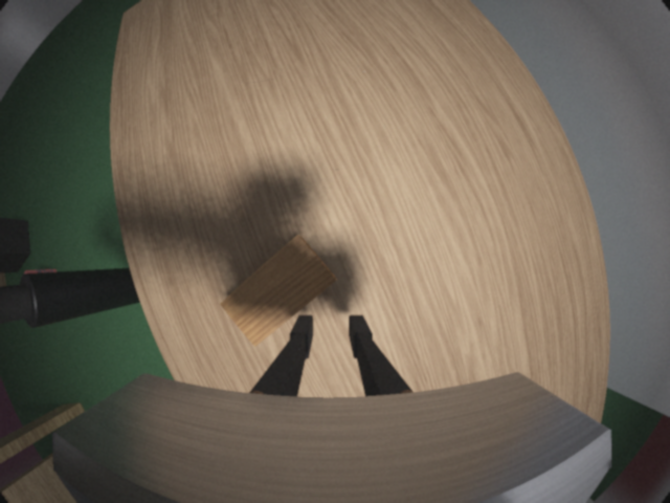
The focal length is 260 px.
Which sits in front relative to the camera, pixel (68,253) or pixel (327,12)? -> pixel (327,12)
From where the camera is, is the block at (277,290) the more distant one compared to pixel (554,95)? -> no
camera to pixel (497,301) distance pls
Give it in cm. Digits only. -> 20.8
Quick sanity check: pixel (206,244) more than 40 centimeters out from the camera? -> no
How far is the block at (277,290) located from pixel (497,301)? Give it in cm. Digits only. -> 20.0
What's the camera's distance to pixel (308,121)? Give it in cm. Digits only. -> 21.0
